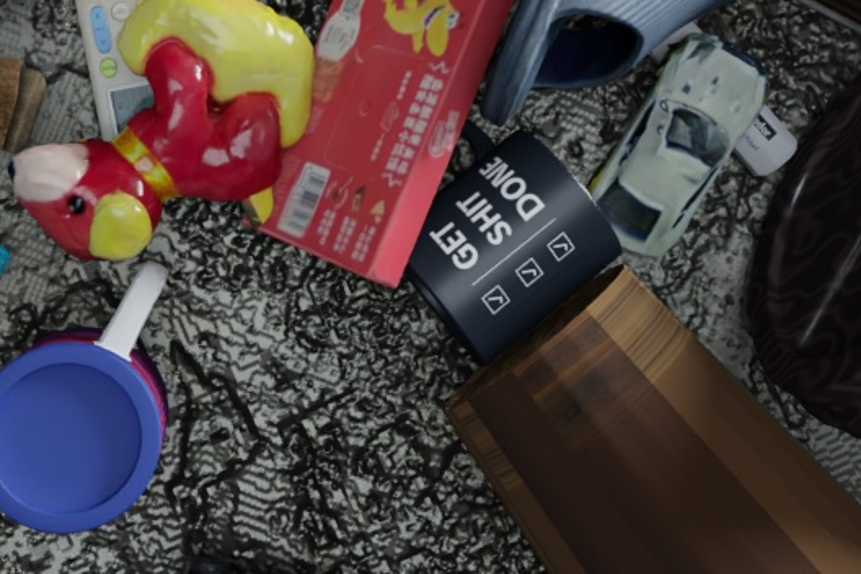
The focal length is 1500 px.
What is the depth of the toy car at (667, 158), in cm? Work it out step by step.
Endpoints: (744, 56), (622, 248)
Actual span ~ 10.1 cm
Span in pixels = sqrt((744 - 622)**2 + (248 - 56)**2) = 227 px
Depth = focal length * actual span / span in pixels = 1500 * 10.1 / 227 = 66.7 cm
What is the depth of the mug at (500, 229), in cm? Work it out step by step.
Endpoints: (467, 121), (595, 278)
Actual span ~ 8.9 cm
Span in pixels = sqrt((595 - 467)**2 + (278 - 121)**2) = 203 px
Depth = focal length * actual span / span in pixels = 1500 * 8.9 / 203 = 65.8 cm
